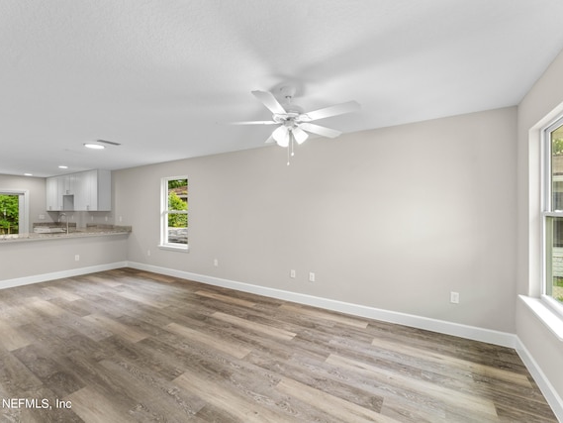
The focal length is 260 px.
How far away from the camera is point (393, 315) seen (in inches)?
124

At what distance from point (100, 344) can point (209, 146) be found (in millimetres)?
2826

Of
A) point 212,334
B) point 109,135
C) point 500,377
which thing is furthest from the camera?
point 109,135

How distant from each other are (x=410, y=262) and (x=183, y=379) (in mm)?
2557

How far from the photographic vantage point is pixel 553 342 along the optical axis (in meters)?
1.81

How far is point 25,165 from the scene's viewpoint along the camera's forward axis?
5.51 metres

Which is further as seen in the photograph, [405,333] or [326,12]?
[405,333]

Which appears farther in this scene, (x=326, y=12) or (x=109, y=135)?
(x=109, y=135)

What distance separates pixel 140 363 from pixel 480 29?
11.2 ft

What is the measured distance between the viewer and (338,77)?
6.43 ft

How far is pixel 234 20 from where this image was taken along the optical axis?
4.47 ft

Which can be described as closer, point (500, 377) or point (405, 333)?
point (500, 377)

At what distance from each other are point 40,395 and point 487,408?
316 cm

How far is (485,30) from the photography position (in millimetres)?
1461

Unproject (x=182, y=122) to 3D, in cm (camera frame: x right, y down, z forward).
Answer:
(-112, -100, 296)

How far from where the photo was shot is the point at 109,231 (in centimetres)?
605

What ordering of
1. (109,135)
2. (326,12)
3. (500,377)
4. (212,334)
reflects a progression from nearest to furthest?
(326,12) → (500,377) → (212,334) → (109,135)

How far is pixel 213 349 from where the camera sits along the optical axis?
2566 mm

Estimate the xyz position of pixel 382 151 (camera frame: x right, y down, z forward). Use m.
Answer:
(1.22, -0.73, 3.19)

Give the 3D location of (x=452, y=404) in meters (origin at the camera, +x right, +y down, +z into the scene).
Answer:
(1.20, 1.35, 1.87)

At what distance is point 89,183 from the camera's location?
6199 millimetres

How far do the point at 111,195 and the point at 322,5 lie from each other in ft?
21.8

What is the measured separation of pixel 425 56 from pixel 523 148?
1.46 m
